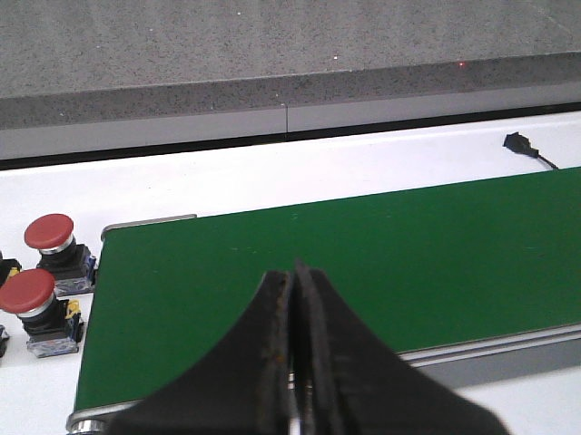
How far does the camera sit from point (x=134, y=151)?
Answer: around 56.0cm
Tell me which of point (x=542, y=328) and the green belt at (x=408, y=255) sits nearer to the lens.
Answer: point (x=542, y=328)
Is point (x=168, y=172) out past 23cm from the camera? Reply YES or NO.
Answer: YES
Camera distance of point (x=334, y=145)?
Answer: around 56.8cm
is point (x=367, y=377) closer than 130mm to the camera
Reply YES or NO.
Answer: YES
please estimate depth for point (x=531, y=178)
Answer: around 40.9cm
